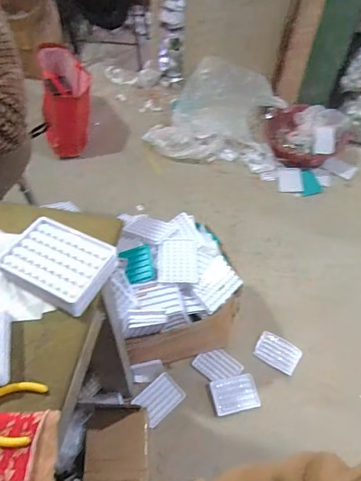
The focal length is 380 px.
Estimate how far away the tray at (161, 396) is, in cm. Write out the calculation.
Edges: (148, 427), (185, 393)
Physical size ≈ 14.3 cm
Size in pixels = √((185 − 148)² + (427 − 393)²) = 50 px
Depth = focal length × physical size / size in pixels = 380 × 14.3 / 50 = 108.7 cm
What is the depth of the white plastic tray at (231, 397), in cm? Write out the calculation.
Edges: (212, 400), (256, 389)
Physical size ≈ 13.4 cm
Size in pixels = √((256 − 212)² + (400 − 389)²) = 45 px
Depth = focal length × physical size / size in pixels = 380 × 13.4 / 45 = 113.2 cm
